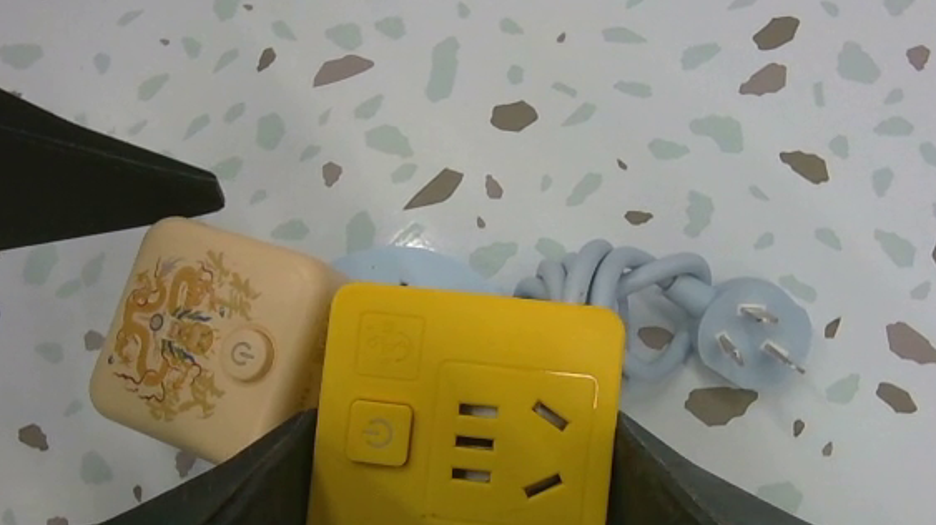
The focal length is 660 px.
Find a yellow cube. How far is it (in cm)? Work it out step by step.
Pixel: (464, 434)
Edge pixels: (318, 426), (611, 459)
Size in the image = sqrt((611 - 318)**2 + (459 - 426)**2) = 295 px
Physical size ~ 5.7 cm
Depth = focal length * physical size / size in the image = 660 * 5.7 / 295 = 12.8 cm
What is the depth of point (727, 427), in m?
0.231
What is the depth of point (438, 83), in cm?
27.8
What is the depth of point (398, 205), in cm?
26.6
